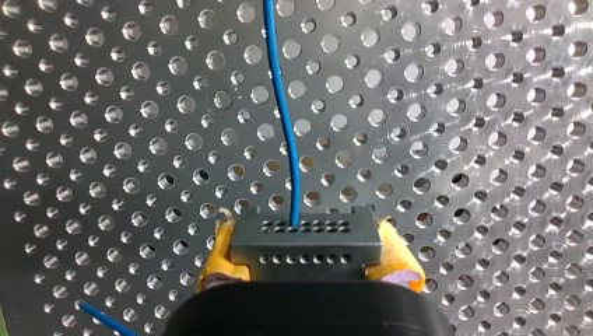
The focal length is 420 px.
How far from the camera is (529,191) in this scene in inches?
8.99

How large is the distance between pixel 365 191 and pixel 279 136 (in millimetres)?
56

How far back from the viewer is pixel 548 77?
0.213 m

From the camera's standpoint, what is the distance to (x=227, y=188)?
23.6 cm

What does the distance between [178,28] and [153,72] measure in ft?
0.086

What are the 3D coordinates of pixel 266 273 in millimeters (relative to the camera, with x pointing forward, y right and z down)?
(118, -9, 26)

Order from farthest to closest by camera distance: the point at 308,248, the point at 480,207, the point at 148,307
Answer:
the point at 148,307 > the point at 480,207 > the point at 308,248

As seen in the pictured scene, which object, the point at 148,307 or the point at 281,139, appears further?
the point at 148,307

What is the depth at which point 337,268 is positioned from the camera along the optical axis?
0.117 meters

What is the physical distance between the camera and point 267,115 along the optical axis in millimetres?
224

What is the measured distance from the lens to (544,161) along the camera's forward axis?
224 mm

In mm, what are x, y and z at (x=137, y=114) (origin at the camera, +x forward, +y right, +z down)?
(227, -86, -35)

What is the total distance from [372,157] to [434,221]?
0.051 m

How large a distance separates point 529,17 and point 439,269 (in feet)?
0.459

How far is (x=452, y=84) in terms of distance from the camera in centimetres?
21.6

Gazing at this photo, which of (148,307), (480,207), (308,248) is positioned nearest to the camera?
(308,248)

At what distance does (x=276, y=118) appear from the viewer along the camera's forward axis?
225 mm

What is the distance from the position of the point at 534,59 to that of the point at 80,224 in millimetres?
263

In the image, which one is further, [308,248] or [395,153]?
[395,153]

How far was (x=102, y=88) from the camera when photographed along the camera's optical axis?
0.225m

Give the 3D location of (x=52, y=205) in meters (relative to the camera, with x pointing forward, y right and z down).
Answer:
(0.243, -0.141, 0.014)

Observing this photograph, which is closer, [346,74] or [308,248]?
[308,248]

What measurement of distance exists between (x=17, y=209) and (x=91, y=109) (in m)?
0.077
